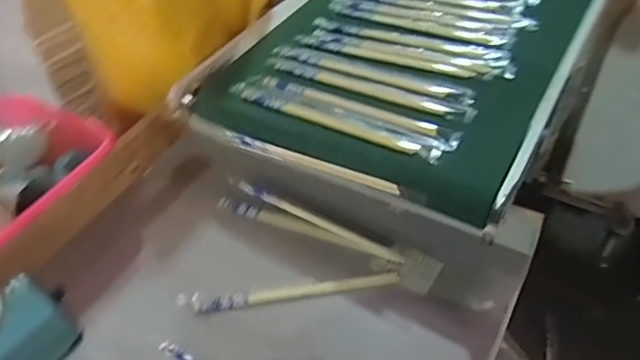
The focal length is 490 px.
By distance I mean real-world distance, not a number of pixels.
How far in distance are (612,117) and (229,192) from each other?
75.5 centimetres

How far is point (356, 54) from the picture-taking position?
63.9cm

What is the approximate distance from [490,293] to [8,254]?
0.55 metres

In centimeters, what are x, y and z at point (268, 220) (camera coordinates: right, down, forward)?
(-6.4, 5.0, 60.6)

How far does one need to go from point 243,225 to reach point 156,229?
11.2 centimetres

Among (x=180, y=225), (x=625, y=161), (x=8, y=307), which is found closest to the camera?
(x=8, y=307)

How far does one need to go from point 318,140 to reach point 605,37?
531 millimetres

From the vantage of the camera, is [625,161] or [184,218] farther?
[625,161]

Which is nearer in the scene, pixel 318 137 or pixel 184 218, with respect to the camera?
pixel 318 137

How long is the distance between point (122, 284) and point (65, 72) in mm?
458

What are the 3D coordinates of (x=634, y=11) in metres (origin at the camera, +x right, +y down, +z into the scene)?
(0.473, -0.253, 0.751)

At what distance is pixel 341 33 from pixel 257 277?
1.131ft

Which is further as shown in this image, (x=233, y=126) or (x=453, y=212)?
(x=233, y=126)

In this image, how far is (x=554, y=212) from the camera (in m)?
1.15

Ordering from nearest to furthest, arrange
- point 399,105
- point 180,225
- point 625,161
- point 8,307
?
point 8,307 → point 399,105 → point 180,225 → point 625,161

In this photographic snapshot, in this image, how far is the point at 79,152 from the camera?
2.119ft

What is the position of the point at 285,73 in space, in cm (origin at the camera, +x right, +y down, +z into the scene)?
(-4.4, -13.4, 61.4)

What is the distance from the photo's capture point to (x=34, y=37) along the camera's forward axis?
81.8 centimetres

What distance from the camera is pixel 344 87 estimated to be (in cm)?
59.0

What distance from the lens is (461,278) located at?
21.01 inches

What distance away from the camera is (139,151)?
0.65 meters

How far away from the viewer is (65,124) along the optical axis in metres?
0.68

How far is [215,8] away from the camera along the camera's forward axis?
27.39 inches
